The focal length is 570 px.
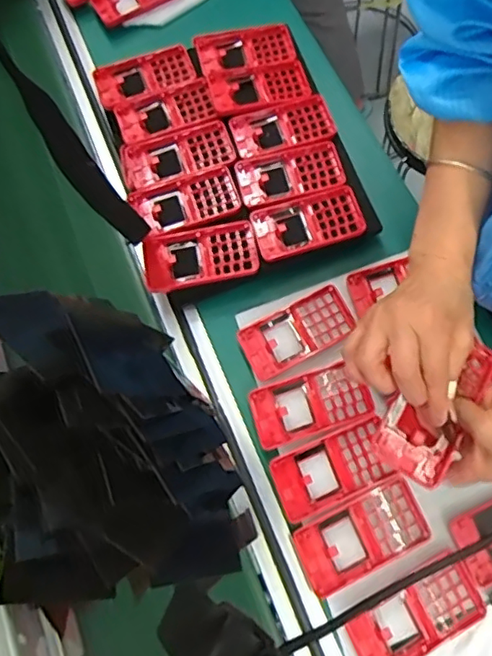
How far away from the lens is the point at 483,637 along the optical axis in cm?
57.8

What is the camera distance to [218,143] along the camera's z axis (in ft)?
2.26

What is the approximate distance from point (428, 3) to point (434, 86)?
0.212 feet

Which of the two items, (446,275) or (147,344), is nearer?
(147,344)

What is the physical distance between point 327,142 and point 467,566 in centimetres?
47.6

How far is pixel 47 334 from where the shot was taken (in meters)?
0.18

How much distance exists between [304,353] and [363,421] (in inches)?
3.70

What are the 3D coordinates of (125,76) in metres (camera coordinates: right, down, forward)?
(-0.158, -0.330, 0.730)

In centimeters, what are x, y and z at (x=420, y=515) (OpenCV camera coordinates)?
(17.5, 18.2, 59.4)

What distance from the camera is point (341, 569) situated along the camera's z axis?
0.59 meters

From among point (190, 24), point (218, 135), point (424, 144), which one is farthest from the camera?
point (424, 144)

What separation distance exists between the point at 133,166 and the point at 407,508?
1.614 feet

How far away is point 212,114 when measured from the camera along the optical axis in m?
0.70

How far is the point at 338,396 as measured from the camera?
629 mm

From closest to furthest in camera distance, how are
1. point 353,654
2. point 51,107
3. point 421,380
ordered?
point 51,107 < point 421,380 < point 353,654

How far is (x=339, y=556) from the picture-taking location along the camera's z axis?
593 millimetres

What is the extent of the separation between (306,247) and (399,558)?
12.72 inches

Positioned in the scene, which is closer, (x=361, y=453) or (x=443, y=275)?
(x=443, y=275)

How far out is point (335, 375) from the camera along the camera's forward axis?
2.102ft

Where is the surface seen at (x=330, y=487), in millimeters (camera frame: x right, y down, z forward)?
(87, 156, 606)

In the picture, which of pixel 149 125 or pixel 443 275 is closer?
pixel 443 275

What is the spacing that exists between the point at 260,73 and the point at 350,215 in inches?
9.11

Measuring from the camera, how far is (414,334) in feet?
1.37
